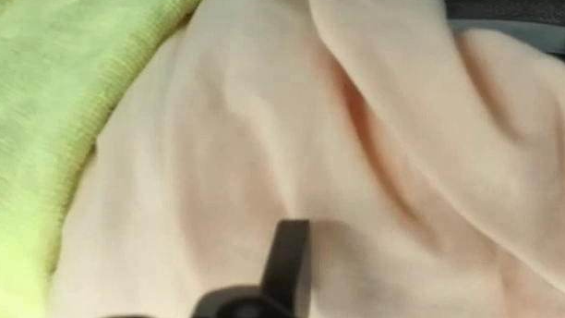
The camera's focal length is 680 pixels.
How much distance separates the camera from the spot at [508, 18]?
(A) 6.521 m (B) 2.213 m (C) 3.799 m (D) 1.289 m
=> (D) 1.289 m
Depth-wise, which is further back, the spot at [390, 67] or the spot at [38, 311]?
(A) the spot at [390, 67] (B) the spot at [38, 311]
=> (B) the spot at [38, 311]
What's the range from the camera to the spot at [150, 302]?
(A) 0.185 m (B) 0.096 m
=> (A) 0.185 m
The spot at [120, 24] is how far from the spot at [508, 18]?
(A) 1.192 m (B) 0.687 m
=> (A) 1.192 m
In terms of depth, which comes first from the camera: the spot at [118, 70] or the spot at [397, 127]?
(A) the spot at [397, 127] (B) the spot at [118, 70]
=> (A) the spot at [397, 127]
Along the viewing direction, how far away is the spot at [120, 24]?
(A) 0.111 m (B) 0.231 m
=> (B) 0.231 m
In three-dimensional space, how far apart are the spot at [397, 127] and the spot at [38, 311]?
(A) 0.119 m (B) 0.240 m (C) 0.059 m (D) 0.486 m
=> (A) 0.119 m
